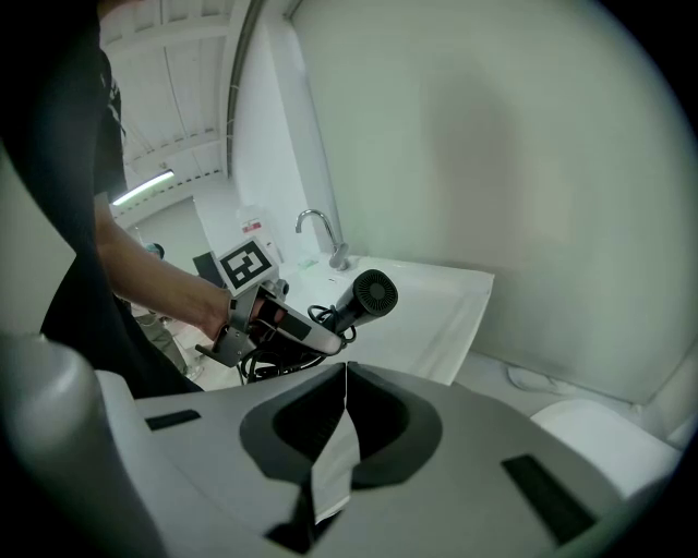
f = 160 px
Depth estimate for pixel (247,294), please. In millimetres, please. No need to be exact. Digits only.
Answer:
165
In this picture, how far from the camera is pixel (452,377)? In millimetres, please. No need to be exact. Digits only.
Answer:
186
depth from camera for pixel (343,329)
In millimetres, please. No need to be exact. Digits only.
Answer:
226
what's the real distance pixel (247,294) to pixel (343,329)
In millimetres, please. No need to be exact. Digits only.
Answer:
132
How far off is pixel (393,294) from whoever took this picture? In millimetres, please. No need to be exact. Digits only.
Answer:
235
